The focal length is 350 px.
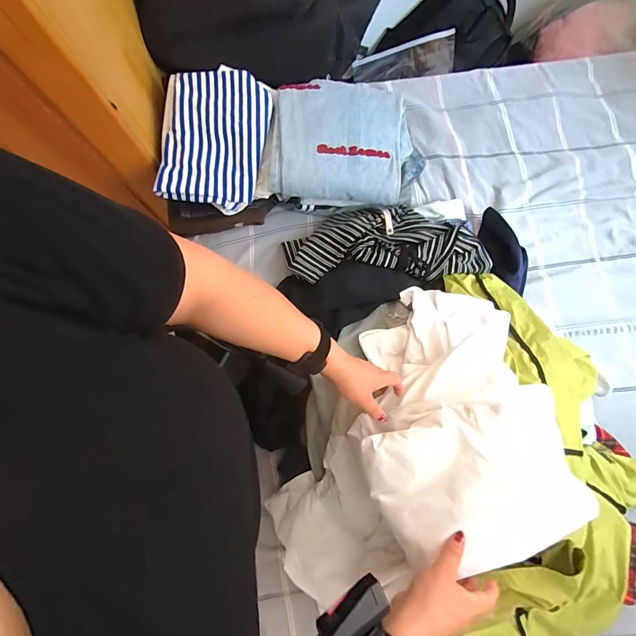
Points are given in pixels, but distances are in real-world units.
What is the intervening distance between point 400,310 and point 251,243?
380mm

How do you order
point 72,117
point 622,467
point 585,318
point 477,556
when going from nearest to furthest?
1. point 477,556
2. point 72,117
3. point 622,467
4. point 585,318

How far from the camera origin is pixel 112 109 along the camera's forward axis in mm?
610

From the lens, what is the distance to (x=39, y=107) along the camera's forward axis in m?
0.547

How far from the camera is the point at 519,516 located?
1.479 feet

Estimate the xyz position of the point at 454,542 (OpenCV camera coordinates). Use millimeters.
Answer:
(164, 270, 417)

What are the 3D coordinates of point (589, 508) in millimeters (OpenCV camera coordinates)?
(367, 257, 468)

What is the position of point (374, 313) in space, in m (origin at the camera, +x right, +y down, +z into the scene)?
(0.111, -0.009, 0.680)

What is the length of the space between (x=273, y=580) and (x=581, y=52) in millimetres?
1545

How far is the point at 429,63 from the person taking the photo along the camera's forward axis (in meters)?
1.044

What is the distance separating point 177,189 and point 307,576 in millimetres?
767

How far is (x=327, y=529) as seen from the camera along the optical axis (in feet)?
2.002

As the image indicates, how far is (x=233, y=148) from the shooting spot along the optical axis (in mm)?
706

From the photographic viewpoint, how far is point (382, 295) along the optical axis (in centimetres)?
69.9

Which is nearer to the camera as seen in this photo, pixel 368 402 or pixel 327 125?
pixel 368 402

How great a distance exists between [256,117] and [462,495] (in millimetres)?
752

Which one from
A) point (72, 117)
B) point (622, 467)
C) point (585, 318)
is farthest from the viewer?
point (585, 318)

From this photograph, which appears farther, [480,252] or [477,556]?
[480,252]

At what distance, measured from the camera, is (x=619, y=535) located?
60.6 centimetres

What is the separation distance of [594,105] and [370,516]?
44.01 inches

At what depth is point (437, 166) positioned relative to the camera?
0.849m

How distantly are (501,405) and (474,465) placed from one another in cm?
8.9
